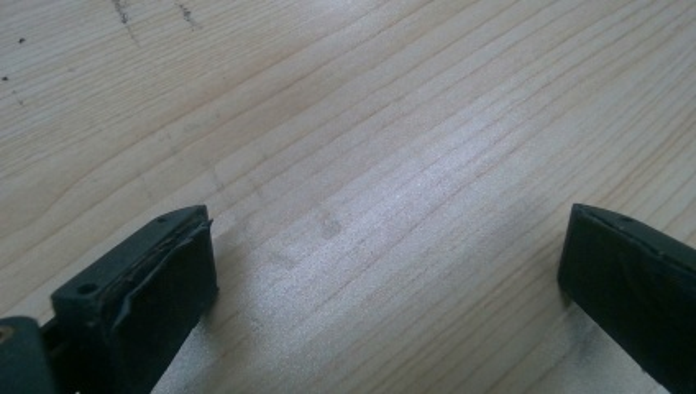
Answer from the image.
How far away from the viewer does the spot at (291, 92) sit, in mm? 122 mm.
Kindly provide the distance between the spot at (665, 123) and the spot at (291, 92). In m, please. 0.127 m.
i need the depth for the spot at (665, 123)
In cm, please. 11.9 cm.
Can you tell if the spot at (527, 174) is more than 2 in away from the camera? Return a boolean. True
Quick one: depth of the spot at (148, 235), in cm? 7.1 cm.
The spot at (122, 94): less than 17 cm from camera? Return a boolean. True
